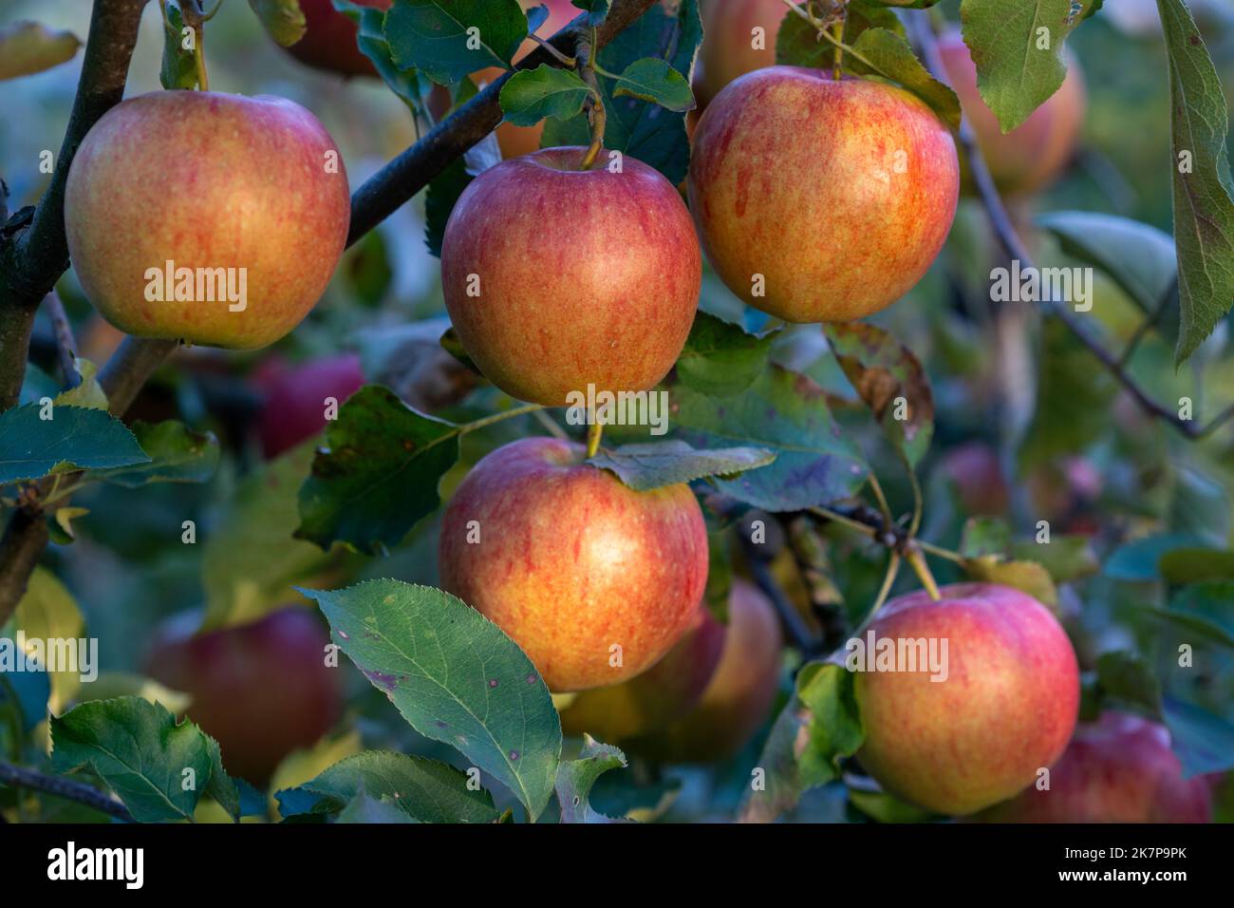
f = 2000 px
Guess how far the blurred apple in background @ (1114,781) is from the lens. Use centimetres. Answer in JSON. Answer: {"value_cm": 72.6}
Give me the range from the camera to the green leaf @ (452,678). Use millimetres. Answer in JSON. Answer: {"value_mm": 510}
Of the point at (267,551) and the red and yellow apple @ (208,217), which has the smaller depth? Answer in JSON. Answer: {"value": "red and yellow apple @ (208,217)"}
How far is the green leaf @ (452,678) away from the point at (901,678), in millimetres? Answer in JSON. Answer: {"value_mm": 169}
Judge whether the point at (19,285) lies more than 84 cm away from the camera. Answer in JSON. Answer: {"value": false}
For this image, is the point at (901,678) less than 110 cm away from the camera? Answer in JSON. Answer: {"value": true}
